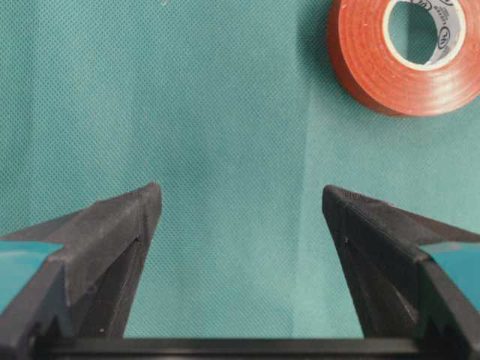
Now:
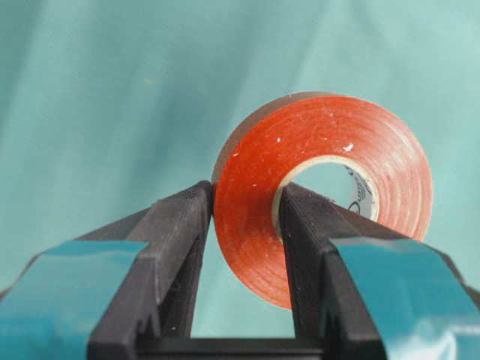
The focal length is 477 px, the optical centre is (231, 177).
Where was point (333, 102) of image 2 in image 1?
out of view
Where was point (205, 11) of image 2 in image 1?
out of view
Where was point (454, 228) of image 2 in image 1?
out of view
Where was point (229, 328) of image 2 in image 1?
hidden
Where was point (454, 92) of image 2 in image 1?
out of view
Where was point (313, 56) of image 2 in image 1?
out of view
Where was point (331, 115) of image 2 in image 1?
out of view
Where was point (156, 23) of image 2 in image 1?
out of view
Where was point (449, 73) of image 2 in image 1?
out of view
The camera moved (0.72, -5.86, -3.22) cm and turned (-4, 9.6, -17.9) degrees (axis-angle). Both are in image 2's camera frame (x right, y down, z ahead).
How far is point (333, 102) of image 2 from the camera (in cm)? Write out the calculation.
In image 1: out of view, so can't triangulate
Depth by eye ~ 13.9 cm
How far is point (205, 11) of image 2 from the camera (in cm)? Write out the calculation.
In image 1: out of view, so can't triangulate
Depth by eye ~ 22.3 cm
